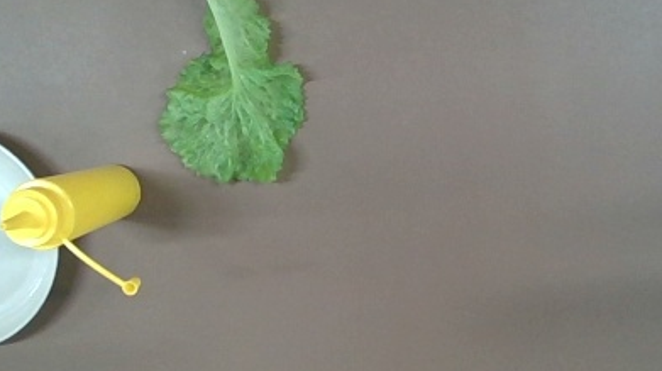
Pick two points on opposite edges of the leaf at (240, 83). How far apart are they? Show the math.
Real size ≈ 14.5 cm
Edges: (215, 179), (260, 10)
Size in the image = sqrt((260 - 215)^2 + (179 - 10)^2) = 175 px
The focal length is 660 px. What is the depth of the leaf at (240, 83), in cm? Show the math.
Distance = focal length * real size / size in the image = 660 * 14.5 / 175 = 54.7 cm
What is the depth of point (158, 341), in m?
0.586
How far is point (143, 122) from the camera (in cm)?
56.1
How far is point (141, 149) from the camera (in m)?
0.564
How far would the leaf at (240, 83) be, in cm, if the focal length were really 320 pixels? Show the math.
Distance = focal length * real size / size in the image = 320 * 14.5 / 175 = 26.5 cm
